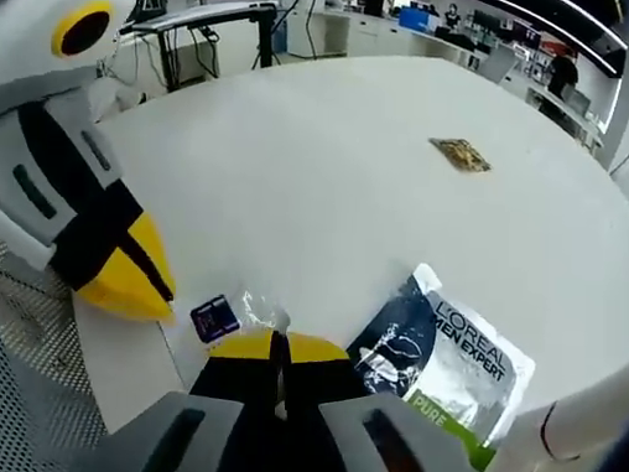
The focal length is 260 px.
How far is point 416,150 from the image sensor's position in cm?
25.4

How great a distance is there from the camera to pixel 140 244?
0.366 feet

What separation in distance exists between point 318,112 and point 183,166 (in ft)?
0.571

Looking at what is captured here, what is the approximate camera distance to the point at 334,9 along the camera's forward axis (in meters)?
2.633

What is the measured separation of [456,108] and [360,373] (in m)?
0.453

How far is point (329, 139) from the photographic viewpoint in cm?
25.0

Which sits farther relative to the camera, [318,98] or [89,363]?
[318,98]

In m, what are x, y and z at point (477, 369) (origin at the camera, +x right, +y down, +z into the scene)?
(0.094, 0.076, 0.113)

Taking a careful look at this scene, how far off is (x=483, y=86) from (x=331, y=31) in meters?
3.178

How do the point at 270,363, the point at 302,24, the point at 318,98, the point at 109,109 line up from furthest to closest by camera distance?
the point at 302,24
the point at 109,109
the point at 318,98
the point at 270,363

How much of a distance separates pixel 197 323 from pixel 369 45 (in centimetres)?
287.9

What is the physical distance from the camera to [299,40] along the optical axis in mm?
2790

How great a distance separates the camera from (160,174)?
19.8 cm

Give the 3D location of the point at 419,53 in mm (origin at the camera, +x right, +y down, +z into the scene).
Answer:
(1094, -1728, 1959)

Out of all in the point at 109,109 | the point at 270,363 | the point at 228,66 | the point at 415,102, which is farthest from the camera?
the point at 228,66

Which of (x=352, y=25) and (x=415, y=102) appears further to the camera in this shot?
(x=352, y=25)

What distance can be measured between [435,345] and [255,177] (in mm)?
174

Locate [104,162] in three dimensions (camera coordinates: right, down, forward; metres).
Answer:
(-0.107, -0.036, 0.099)

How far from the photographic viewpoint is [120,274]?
0.087 m

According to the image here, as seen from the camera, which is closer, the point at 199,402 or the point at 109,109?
the point at 199,402

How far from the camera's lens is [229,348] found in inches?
3.48

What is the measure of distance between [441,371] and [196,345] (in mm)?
128

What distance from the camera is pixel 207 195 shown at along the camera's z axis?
0.186 metres
